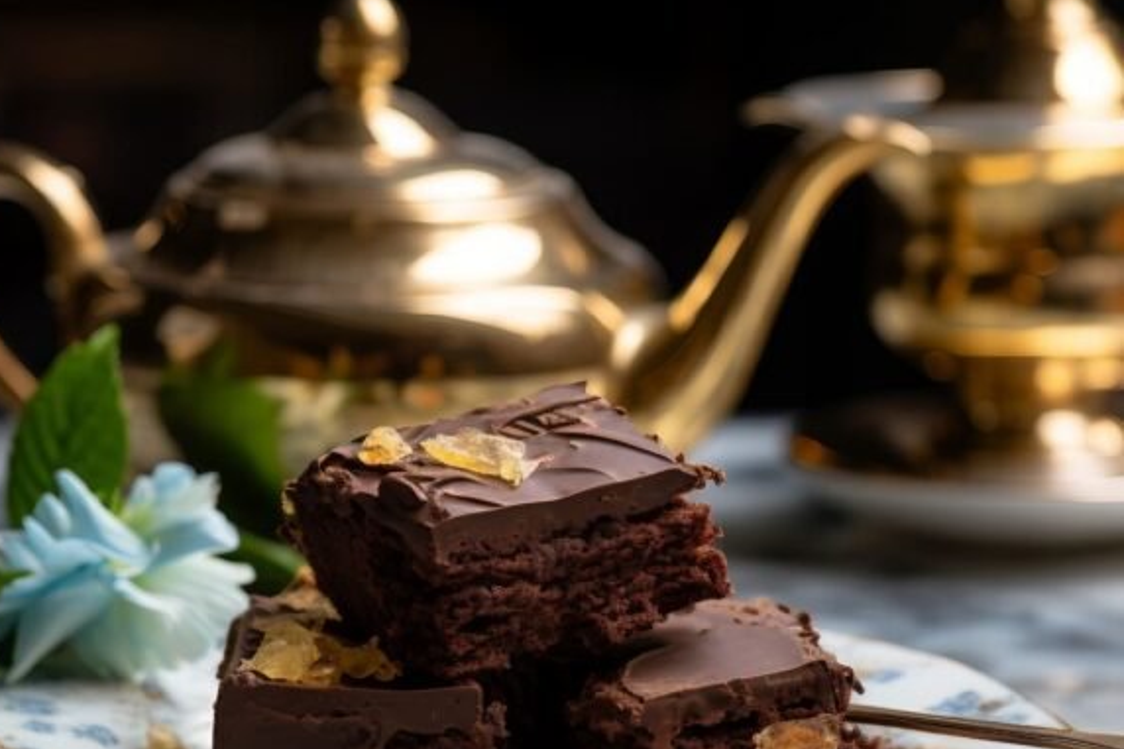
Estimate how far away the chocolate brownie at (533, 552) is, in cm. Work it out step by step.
Edge pixels: (307, 563), (715, 475)
Actual span: about 6.9 cm
Span in pixels = sqrt((715 - 307)^2 + (563 - 475)^2) = 417 px
Focal length: about 5080 px
Depth = focal length * actual span / span in pixels = 5080 * 6.9 / 417 = 84.1 cm
